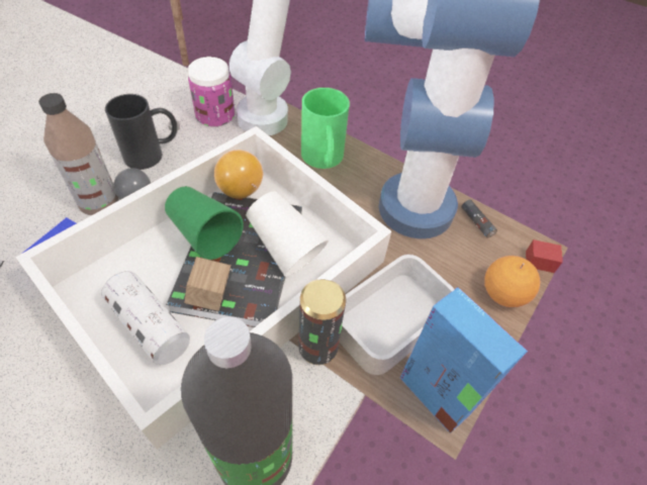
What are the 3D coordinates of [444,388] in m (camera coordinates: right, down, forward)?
(0.137, 0.166, 0.553)

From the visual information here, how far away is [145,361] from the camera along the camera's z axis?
24.85 inches

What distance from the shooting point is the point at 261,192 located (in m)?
0.820

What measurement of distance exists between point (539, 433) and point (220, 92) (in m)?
1.103

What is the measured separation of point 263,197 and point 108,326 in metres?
0.273

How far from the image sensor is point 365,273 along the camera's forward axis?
2.366 feet

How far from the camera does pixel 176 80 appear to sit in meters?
1.001

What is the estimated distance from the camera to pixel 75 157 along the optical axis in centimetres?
68.1

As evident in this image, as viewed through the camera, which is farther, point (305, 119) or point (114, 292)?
point (305, 119)

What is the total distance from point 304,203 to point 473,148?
288 mm

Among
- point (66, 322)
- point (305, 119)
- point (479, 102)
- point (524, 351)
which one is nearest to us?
point (524, 351)

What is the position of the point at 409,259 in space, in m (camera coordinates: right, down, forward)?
(0.124, 0.024, 0.699)

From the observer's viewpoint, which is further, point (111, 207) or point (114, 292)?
point (111, 207)

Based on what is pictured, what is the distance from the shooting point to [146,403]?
1.963ft

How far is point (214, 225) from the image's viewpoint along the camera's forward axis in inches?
28.97

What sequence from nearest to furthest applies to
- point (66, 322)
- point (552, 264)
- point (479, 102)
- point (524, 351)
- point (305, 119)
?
point (524, 351)
point (66, 322)
point (479, 102)
point (552, 264)
point (305, 119)

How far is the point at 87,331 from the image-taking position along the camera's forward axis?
2.138ft

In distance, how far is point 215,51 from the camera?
217.7 cm

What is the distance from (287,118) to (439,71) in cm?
40.0

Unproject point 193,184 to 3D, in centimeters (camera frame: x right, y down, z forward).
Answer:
(-20.5, -9.2, 77.0)

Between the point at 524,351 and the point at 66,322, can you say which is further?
the point at 66,322

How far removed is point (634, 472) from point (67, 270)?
4.349ft

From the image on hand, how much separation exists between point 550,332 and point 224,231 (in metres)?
1.082
